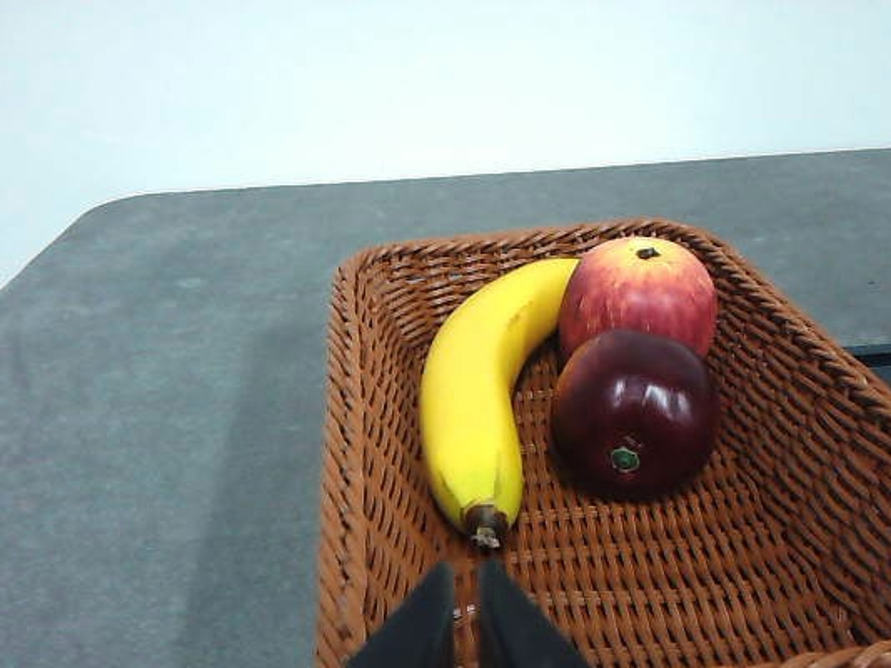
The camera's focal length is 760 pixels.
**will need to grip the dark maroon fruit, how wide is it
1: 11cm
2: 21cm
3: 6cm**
3

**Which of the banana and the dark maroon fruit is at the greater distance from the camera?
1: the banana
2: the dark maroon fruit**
1

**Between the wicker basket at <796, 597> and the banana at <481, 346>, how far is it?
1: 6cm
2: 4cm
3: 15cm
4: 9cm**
3

